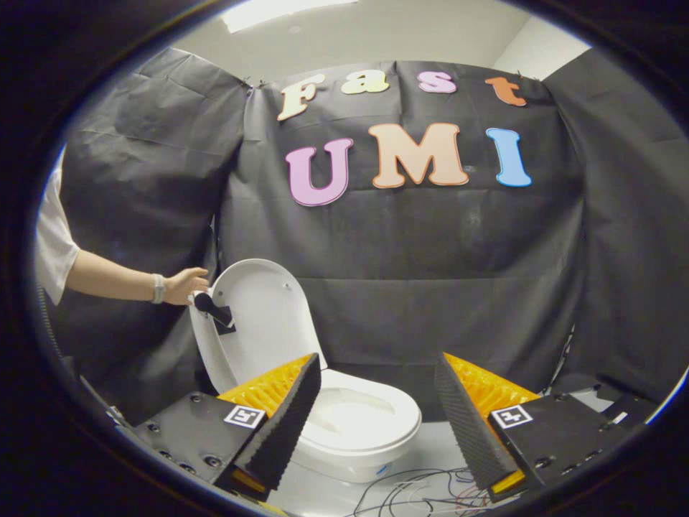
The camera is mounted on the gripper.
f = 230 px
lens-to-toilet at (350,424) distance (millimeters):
467
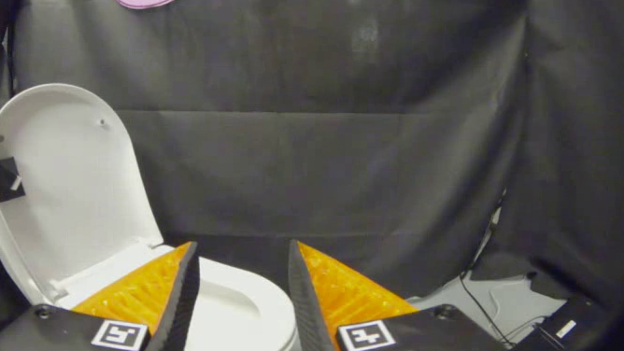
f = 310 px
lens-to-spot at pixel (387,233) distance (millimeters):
876
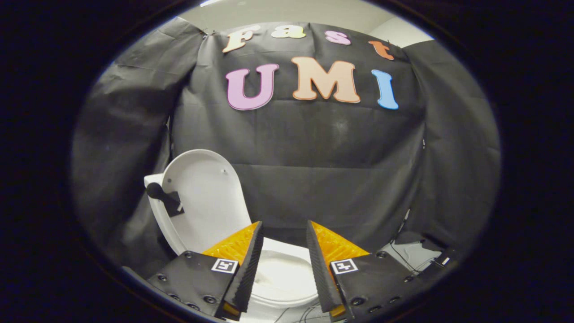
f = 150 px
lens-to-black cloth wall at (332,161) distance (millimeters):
722
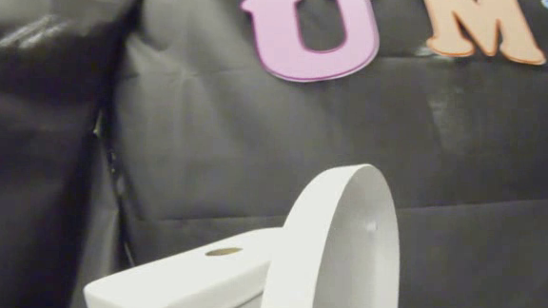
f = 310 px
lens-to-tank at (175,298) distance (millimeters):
215
